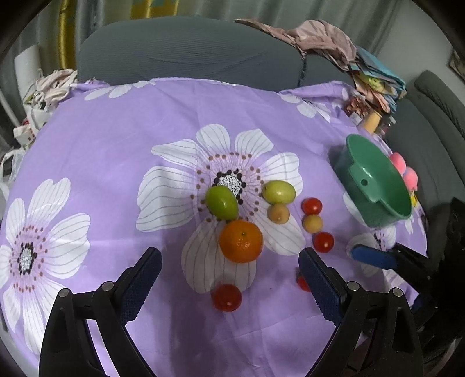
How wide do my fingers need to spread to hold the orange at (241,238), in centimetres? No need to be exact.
4 centimetres

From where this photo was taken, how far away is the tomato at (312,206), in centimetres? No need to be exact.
24 centimetres

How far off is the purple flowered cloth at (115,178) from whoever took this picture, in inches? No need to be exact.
8 inches

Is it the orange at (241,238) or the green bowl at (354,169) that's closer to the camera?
the orange

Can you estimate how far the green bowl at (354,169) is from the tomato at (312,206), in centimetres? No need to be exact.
9 centimetres

